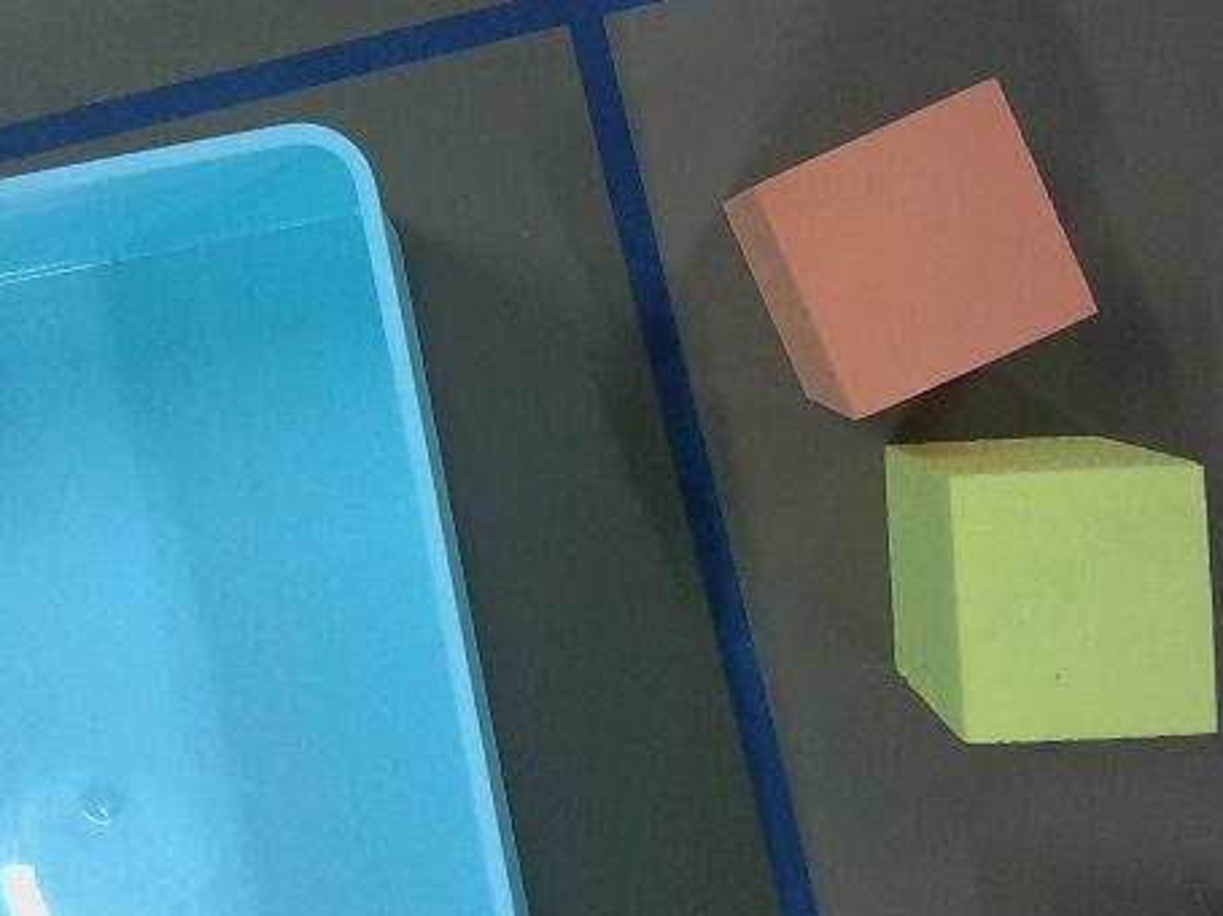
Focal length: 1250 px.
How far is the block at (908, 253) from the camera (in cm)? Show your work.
Actual size ~ 6.1 cm
Edge pixels: (858, 140), (962, 374)
Size in the image = sqrt((962 - 858)**2 + (374 - 140)**2) = 256 px
Depth = focal length * actual size / size in the image = 1250 * 6.1 / 256 = 29.8 cm
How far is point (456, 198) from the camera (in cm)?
35.8
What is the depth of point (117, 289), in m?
0.358
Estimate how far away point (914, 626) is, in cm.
33.8
